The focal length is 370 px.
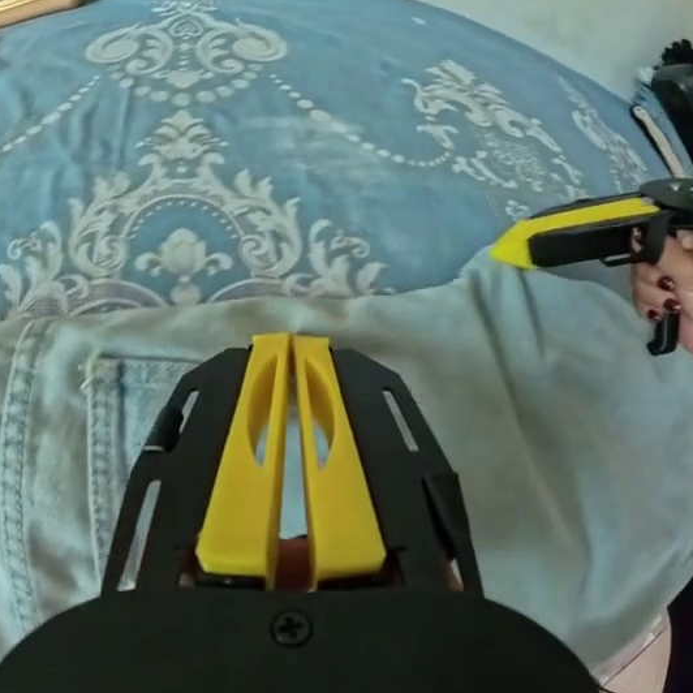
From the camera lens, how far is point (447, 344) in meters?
0.35

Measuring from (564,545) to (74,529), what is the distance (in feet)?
1.52

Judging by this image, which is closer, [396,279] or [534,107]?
[396,279]

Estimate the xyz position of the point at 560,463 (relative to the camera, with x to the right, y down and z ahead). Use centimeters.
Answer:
(23.7, 12.3, 35.3)

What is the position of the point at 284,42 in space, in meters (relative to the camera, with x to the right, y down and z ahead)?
(-0.098, -0.596, 0.563)

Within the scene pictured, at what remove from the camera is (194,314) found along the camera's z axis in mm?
283

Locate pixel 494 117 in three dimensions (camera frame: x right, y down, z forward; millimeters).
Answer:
(325, -474, 657)

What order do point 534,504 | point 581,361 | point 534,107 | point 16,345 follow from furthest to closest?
point 534,107 > point 581,361 > point 534,504 > point 16,345

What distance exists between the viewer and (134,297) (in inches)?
12.93

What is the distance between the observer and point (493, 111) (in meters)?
0.67

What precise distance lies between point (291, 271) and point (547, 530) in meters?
0.39

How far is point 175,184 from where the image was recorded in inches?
15.28

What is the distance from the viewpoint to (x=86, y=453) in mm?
217

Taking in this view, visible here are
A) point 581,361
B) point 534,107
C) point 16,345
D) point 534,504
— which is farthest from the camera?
point 534,107

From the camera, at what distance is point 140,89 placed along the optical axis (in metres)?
0.43

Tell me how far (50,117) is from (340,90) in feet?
1.58

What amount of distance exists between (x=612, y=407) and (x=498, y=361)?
198 millimetres

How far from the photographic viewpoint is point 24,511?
0.613 ft

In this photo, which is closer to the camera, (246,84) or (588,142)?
(246,84)

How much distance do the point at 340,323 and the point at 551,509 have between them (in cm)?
29.2

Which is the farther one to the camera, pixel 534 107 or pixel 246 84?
pixel 534 107

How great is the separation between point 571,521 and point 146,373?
0.45 m

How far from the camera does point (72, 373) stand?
8.82 inches
